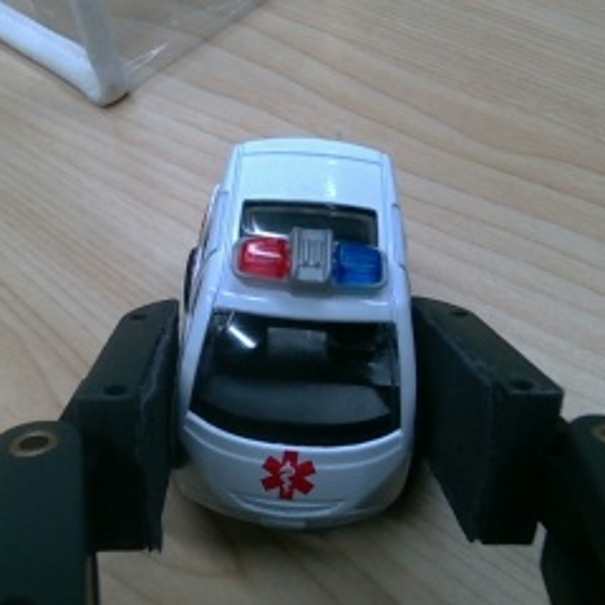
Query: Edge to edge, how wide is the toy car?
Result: 3.3 centimetres.
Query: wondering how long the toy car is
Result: 6.1 centimetres.
